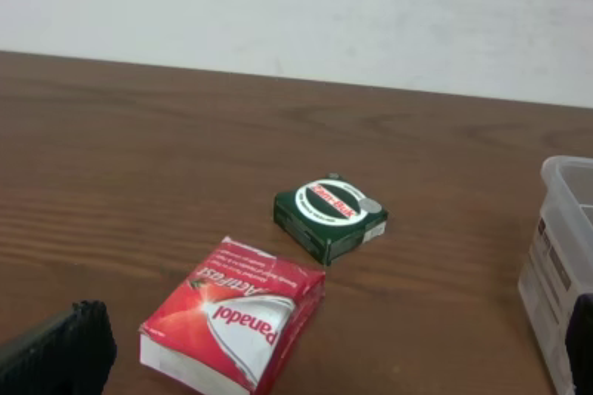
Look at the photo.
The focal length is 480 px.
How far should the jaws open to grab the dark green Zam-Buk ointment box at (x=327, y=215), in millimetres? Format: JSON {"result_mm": 62}
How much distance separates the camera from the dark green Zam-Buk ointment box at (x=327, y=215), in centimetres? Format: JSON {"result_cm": 34.8}
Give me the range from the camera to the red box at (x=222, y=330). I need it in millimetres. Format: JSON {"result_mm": 246}
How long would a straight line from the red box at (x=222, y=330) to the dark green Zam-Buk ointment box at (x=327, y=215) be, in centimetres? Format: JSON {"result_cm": 12.4}
